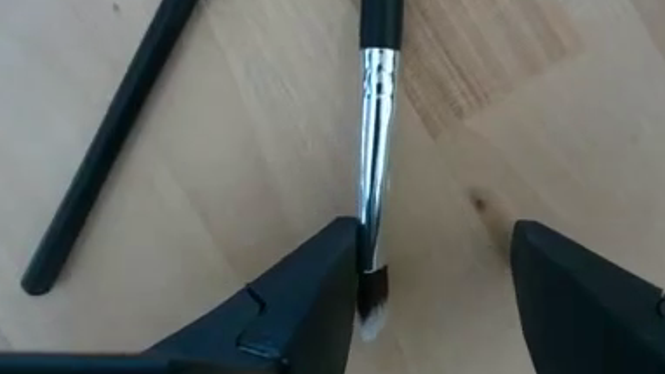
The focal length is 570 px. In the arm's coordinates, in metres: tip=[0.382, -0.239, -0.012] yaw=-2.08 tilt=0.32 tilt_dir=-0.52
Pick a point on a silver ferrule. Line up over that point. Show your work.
Silver ferrule: at (378, 60)
Spot straight below the gripper: (433, 244)
Offset right in the picture ~ -0.010 m
Offset up in the picture ~ 0.034 m
Picture right, in the arm's axes = (cos(yaw), sin(yaw)) = (cos(-2.08), sin(-2.08)) = (-0.487, -0.873)
Picture up, in the arm's axes = (-sin(yaw), cos(yaw)) = (0.873, -0.487)
Move = offset right * picture right + offset up * picture up = -0.010 * (-0.487, -0.873) + 0.034 * (0.873, -0.487) = (0.035, -0.008) m
Target = tip + move = (0.382, -0.239) + (0.035, -0.008) = (0.417, -0.247) m
Length of the move = sqrt(0.035**2 + (-0.008)**2) = 0.036 m
Already lined up (within 0.02 m)? 0.036 >= 0.02, so no
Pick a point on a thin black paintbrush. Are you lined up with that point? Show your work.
Thin black paintbrush: at (385, 2)
Spot straight below the gripper: (433, 244)
Offset right in the picture ~ -0.009 m
Offset up in the picture ~ 0.043 m
Picture right, in the arm's axes = (cos(yaw), sin(yaw)) = (cos(-2.08), sin(-2.08)) = (-0.487, -0.873)
Picture up, in the arm's axes = (-sin(yaw), cos(yaw)) = (0.873, -0.487)
Move = offset right * picture right + offset up * picture up = -0.009 * (-0.487, -0.873) + 0.043 * (0.873, -0.487) = (0.042, -0.013) m
Target = tip + move = (0.382, -0.239) + (0.042, -0.013) = (0.424, -0.252) m
Length of the move = sqrt(0.042**2 + (-0.013)**2) = 0.044 m
Lined up (within 0.02 m)? 0.044 >= 0.02, so no
